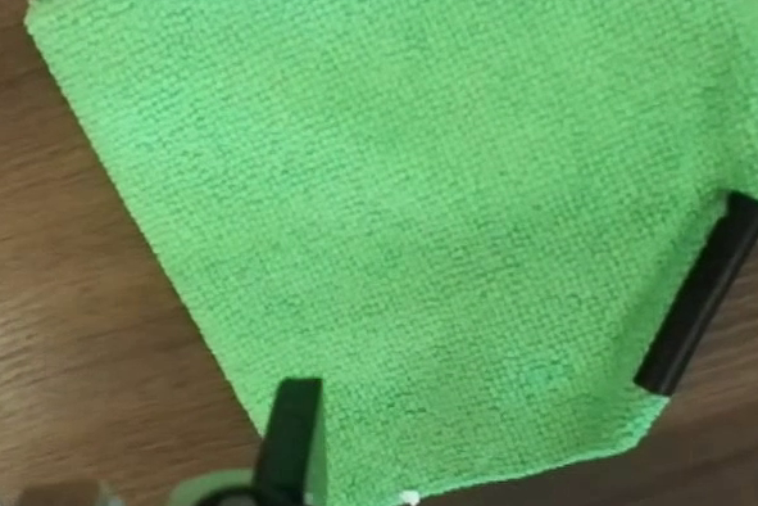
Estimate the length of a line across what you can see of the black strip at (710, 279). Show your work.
True span ≈ 5.3 cm
Endpoints: (650, 391), (754, 199)
Apparent span = √((754 - 650)² + (391 - 199)²) = 218 px
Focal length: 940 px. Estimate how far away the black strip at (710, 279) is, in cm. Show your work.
Depth = focal length · true span / apparent span = 940 · 5.3 / 218 = 22.9 cm
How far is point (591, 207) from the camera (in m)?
0.232
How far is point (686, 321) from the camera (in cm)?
23.2
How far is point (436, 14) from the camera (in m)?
0.221
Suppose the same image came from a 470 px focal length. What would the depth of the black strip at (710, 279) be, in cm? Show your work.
Depth = focal length · true span / apparent span = 470 · 5.3 / 218 = 11.4 cm
